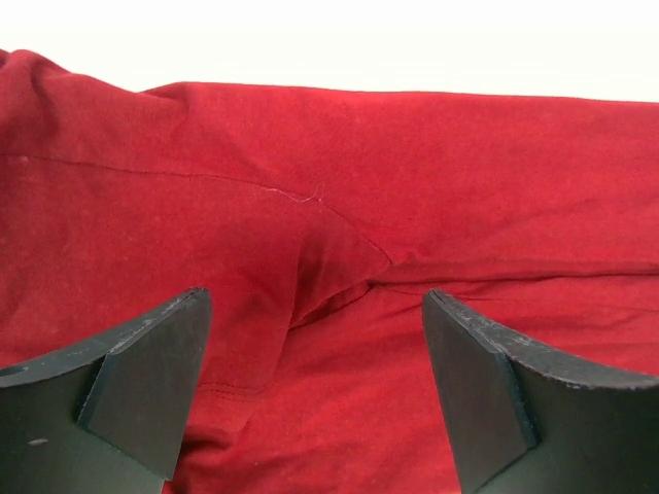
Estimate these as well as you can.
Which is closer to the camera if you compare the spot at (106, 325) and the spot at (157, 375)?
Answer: the spot at (157, 375)
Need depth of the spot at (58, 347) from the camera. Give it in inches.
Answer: ~7.5 inches
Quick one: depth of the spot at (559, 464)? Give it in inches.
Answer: ~2.6 inches
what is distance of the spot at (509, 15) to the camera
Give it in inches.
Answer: ~7.7 inches
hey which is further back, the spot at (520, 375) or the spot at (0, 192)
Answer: the spot at (0, 192)
